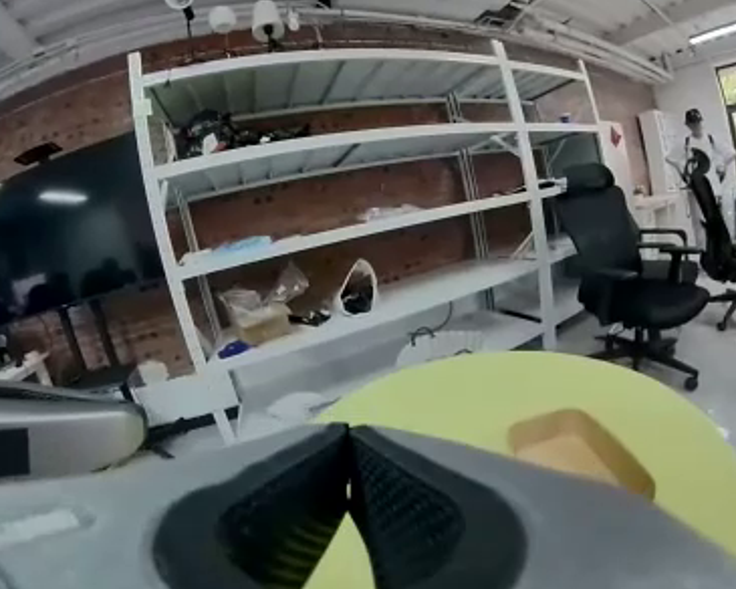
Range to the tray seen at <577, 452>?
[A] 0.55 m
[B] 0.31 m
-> [B] 0.31 m
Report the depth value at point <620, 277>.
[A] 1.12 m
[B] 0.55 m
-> [A] 1.12 m
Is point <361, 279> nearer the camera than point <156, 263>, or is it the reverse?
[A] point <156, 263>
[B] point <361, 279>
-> [A] point <156, 263>
